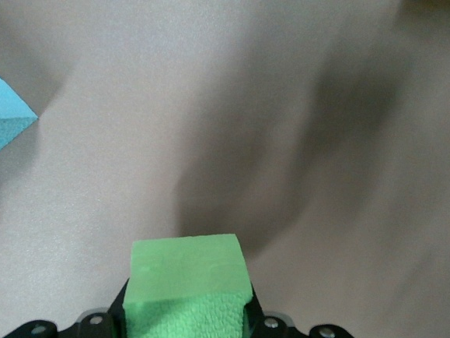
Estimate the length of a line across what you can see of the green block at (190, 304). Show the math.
Physical span ≈ 5.2 cm
Opposite edges: (123, 304), (245, 304)
Apparent span = 245 - 123 = 122 px
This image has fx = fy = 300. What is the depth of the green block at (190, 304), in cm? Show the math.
Distance from the camera = focal length * physical span / apparent span = 300 * 5.2 / 122 = 12.8 cm
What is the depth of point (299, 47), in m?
0.199
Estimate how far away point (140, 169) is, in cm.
21.1
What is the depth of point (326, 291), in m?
0.250
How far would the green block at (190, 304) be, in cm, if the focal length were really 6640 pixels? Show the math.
Distance from the camera = focal length * physical span / apparent span = 6640 * 5.2 / 122 = 283.0 cm
